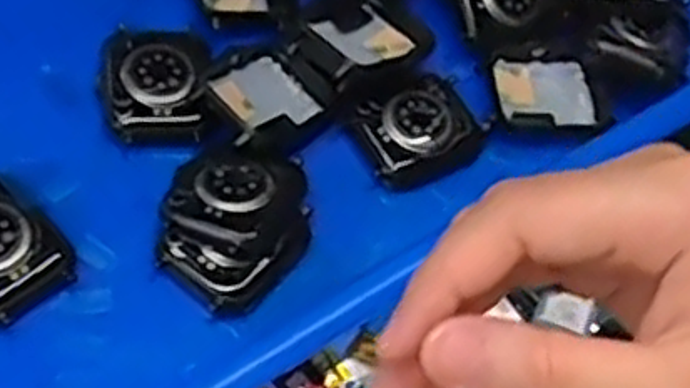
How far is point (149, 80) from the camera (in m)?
0.335
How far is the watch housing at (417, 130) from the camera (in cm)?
35.3
